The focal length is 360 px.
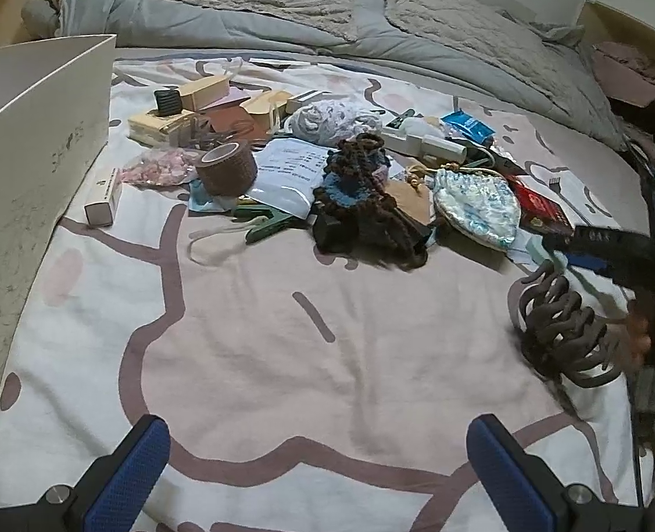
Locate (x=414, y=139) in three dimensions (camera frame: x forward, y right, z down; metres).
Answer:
(0.360, 0.092, -0.138)

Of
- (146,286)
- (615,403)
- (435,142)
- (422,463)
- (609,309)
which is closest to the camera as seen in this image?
(422,463)

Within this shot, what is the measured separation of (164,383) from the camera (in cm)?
15.5

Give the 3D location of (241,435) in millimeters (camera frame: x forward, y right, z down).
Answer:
(146, -39, 76)

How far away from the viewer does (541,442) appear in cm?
17.6

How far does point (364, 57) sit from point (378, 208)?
0.712 m

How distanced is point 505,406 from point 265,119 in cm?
34.2

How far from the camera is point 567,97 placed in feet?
2.724

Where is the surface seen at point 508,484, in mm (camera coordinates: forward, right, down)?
(76, 51, 58)

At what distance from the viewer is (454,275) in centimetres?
26.3

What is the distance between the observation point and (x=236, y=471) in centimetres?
13.2

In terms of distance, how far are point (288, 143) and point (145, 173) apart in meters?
0.132

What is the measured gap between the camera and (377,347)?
0.201 m

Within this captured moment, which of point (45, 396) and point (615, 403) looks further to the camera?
point (615, 403)

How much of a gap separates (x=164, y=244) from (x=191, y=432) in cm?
12.8

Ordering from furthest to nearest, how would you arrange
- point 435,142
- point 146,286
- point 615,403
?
point 435,142 → point 615,403 → point 146,286

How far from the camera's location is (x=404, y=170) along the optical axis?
1.095 ft

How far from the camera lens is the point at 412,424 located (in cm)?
17.1

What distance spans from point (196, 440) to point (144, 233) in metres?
0.148

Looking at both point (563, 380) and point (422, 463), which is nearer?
point (422, 463)

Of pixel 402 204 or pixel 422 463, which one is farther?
pixel 402 204

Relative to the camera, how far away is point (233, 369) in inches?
6.72
